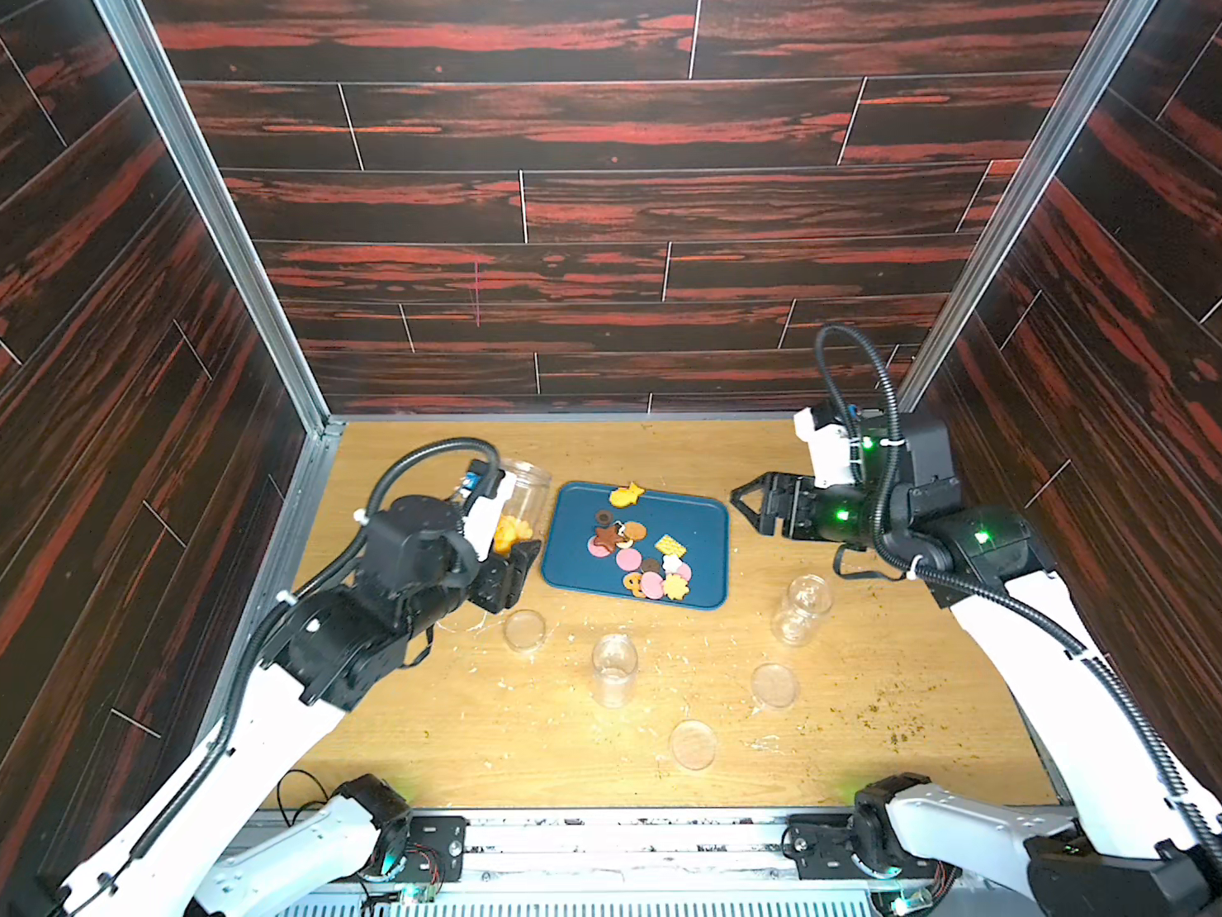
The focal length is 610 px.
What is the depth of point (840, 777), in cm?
81.4
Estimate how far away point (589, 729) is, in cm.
84.9
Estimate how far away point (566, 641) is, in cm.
92.9
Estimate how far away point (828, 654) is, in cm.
91.5
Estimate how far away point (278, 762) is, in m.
0.430
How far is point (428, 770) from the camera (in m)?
0.818
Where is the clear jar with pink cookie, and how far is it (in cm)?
(808, 593), 86.0 cm
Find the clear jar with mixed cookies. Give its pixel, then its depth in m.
(615, 667), 0.905 m
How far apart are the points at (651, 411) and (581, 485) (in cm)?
24.7
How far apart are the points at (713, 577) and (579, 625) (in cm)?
23.3
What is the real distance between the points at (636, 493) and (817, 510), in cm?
48.9
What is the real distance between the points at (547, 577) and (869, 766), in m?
0.526
